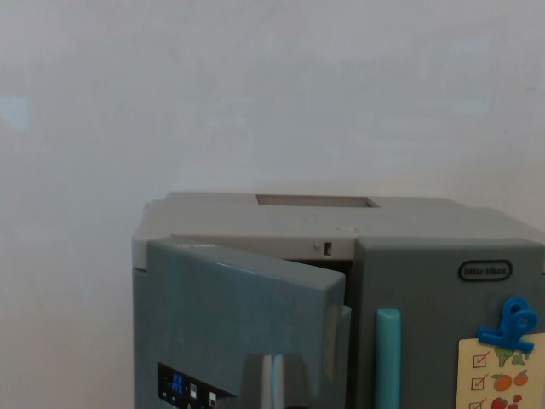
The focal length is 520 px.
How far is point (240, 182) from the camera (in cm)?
58.8
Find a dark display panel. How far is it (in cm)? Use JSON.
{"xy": [182, 386], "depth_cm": 38.5}
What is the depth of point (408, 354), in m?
0.435
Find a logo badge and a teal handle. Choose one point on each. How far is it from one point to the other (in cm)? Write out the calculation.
Logo badge: pixel (485, 271), depth ~ 42.8 cm
Teal handle: pixel (388, 358), depth ~ 42.5 cm
Difference in the image plane ~ 10.6 cm
Depth difference = 42.8 - 42.5 = 0.3 cm
Total distance = sqrt(difference in the image plane**2 + depth difference**2) = sqrt(10.6**2 + 0.3**2) = 10.6 cm
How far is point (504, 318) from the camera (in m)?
0.428
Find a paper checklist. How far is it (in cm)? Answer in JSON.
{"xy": [502, 375], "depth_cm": 44.0}
